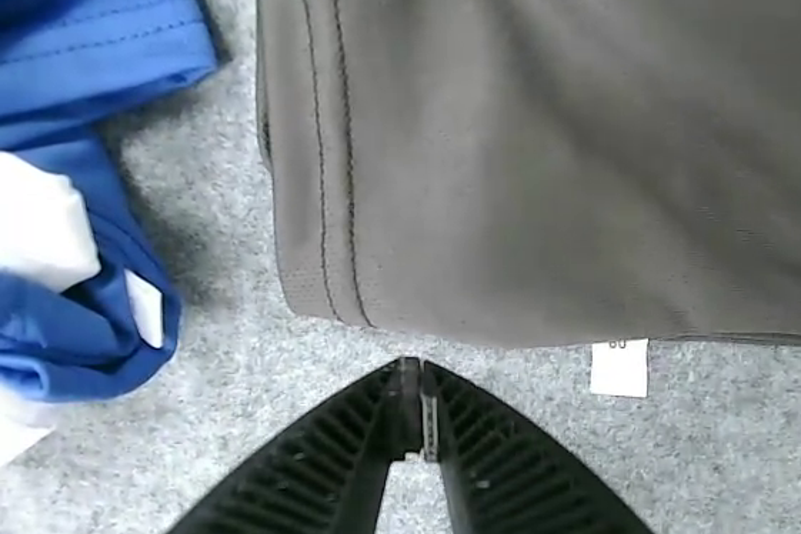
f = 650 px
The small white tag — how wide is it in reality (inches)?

My estimate is 0.6 inches.

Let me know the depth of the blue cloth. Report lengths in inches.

5.7 inches, roughly.

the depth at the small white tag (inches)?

7.2 inches, roughly.

